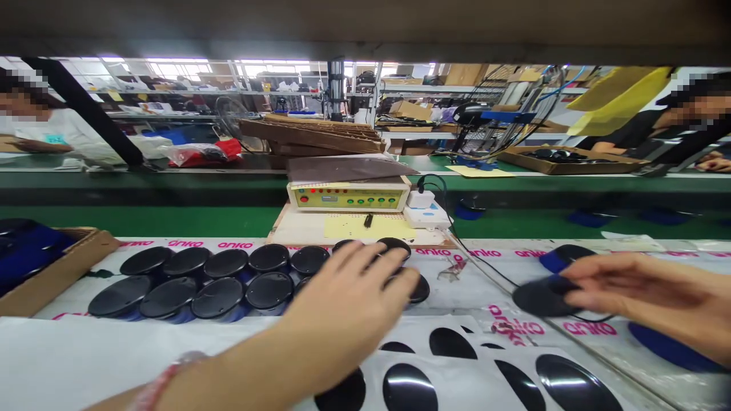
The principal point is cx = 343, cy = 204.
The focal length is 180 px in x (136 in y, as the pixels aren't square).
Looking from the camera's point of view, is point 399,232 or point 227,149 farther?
point 227,149

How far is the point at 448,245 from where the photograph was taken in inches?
13.63

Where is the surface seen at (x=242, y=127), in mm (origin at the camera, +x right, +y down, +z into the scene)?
(-316, -319, 557)

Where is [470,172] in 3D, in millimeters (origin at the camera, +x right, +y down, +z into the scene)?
(510, -167, 712)

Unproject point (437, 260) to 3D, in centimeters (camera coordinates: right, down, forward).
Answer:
(17.1, 13.6, 32.5)

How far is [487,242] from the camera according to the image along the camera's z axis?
37.5 centimetres

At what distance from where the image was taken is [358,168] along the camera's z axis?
433 mm

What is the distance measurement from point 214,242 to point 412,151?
106.78 inches

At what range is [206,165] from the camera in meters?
0.75

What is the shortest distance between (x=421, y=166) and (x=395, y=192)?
4.875ft

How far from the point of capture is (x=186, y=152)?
696 millimetres

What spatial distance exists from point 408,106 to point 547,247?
1.93m

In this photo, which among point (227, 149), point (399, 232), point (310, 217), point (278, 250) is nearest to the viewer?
point (278, 250)

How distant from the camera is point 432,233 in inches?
14.52

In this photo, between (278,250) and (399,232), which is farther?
(399,232)

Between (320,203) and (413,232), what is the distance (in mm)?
218

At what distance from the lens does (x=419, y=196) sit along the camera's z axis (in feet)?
1.25

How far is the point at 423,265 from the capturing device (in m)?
0.32

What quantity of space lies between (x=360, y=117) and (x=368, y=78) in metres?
0.37

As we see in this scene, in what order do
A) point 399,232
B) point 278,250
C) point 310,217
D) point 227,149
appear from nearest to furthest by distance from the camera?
1. point 278,250
2. point 399,232
3. point 310,217
4. point 227,149

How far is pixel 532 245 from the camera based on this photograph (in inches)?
14.48

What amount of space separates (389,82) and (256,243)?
6.226 ft
